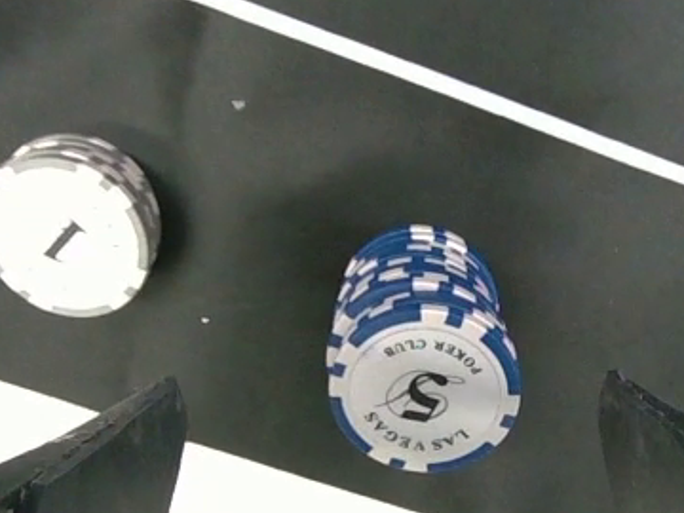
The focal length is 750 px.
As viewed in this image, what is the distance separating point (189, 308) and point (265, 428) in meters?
0.042

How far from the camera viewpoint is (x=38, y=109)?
0.630 feet

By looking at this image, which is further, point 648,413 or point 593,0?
point 593,0

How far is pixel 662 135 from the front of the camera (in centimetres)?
17.1

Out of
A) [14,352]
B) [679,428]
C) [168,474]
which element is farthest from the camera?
[14,352]

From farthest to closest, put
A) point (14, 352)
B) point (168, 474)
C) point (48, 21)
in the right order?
point (14, 352) > point (48, 21) > point (168, 474)

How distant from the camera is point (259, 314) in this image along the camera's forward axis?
20.5cm

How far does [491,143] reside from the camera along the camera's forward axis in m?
0.178

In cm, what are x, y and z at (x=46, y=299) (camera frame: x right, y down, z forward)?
(-7.1, 1.1, 18.8)

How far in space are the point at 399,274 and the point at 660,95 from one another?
74 mm

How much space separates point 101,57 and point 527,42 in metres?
0.100

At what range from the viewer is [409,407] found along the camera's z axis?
0.507ft

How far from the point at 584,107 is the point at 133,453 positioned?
122mm

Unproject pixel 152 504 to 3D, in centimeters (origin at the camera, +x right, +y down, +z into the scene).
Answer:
(-3.3, 4.4, 13.4)

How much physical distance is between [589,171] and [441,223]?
1.51 inches

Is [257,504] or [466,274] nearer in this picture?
[466,274]

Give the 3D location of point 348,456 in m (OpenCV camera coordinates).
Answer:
(0.002, 0.059, 0.219)

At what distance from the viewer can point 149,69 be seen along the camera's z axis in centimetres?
18.4

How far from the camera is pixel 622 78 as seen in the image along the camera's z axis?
0.168 metres

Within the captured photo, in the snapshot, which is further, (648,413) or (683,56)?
(683,56)

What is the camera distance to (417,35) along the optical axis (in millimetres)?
172

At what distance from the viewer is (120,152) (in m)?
0.191
